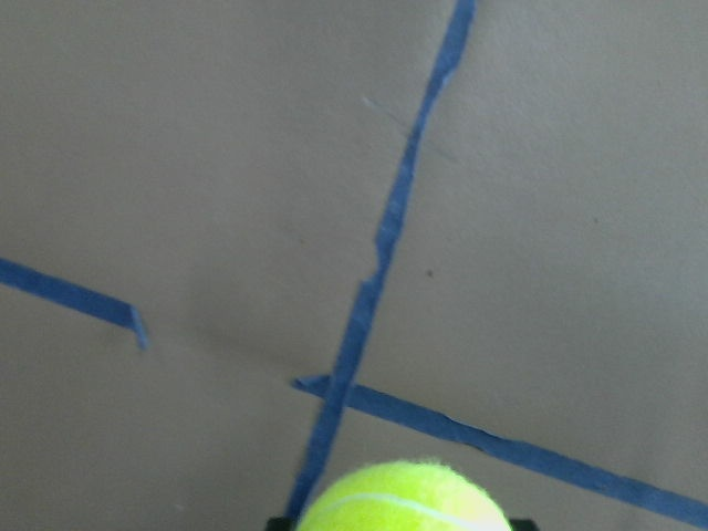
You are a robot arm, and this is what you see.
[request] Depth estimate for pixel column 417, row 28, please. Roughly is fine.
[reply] 20 cm
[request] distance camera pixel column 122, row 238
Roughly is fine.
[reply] 20 cm
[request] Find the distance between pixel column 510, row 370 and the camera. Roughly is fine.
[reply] 20 cm
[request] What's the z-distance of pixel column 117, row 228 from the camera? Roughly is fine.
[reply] 20 cm
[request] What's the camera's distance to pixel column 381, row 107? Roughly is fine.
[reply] 20 cm
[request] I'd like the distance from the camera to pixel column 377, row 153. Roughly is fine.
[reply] 20 cm
